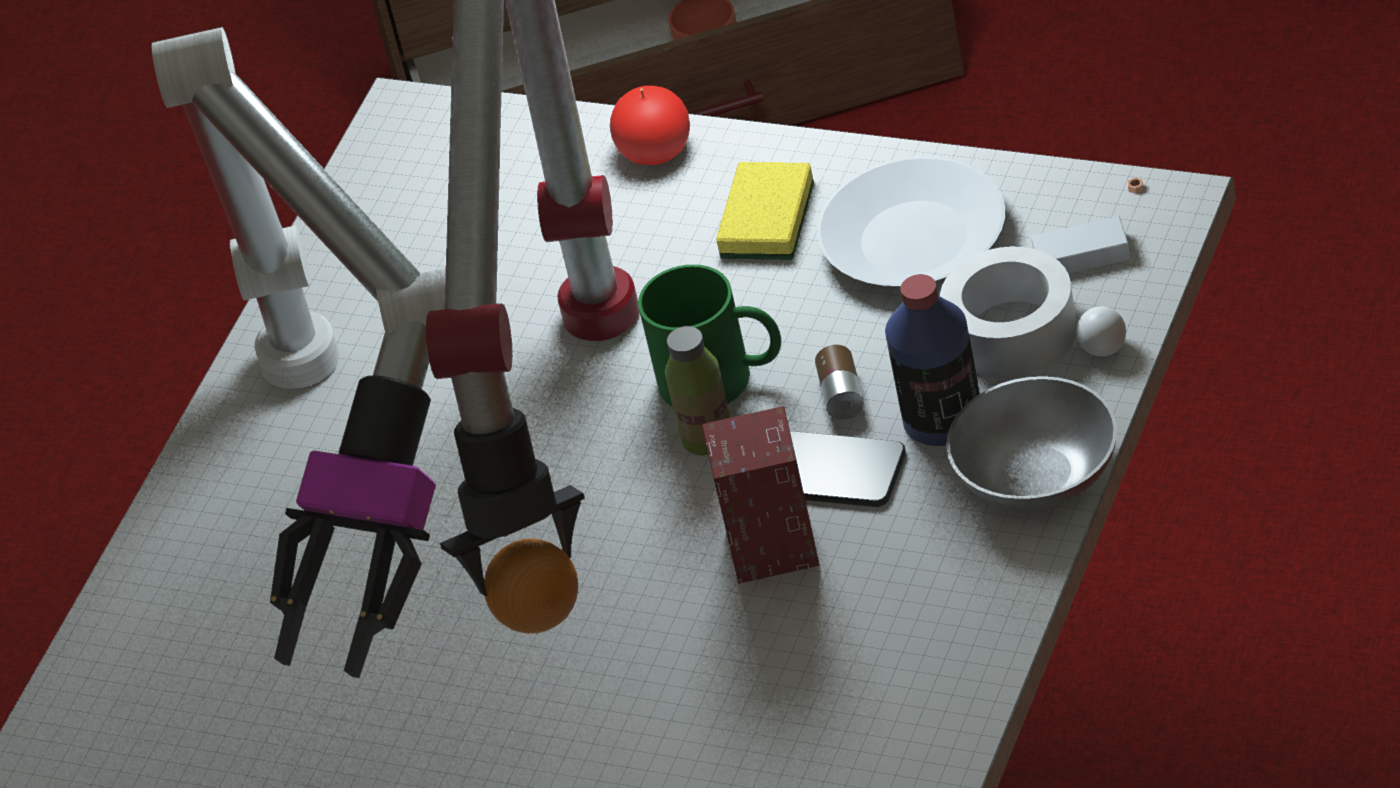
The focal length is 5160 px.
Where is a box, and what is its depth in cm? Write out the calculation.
Location: (760, 494)
Edges: (742, 415), (778, 574)
Size in pixels = √((778 - 742)² + (574 - 415)²) = 163 px
Actual size ≈ 14.1 cm
Depth = focal length · actual size / size in pixels = 5160 · 14.1 / 163 = 446.4 cm
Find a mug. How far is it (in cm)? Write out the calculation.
Location: (707, 313)
Edges: (695, 264), (729, 402)
Size in pixels = √((729 - 695)² + (402 - 264)²) = 142 px
Actual size ≈ 12.3 cm
Depth = focal length · actual size / size in pixels = 5160 · 12.3 / 142 = 447.0 cm
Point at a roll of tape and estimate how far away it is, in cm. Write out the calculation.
Location: (1013, 284)
Edges: (969, 330), (1070, 283)
Size in pixels = √((1070 - 969)² + (330 - 283)²) = 111 px
Actual size ≈ 9.9 cm
Depth = focal length · actual size / size in pixels = 5160 · 9.9 / 111 = 460.2 cm
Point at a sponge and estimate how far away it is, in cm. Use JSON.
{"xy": [765, 210], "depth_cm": 460.7}
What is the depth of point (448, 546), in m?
4.00
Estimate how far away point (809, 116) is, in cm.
572.9
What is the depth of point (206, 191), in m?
5.83
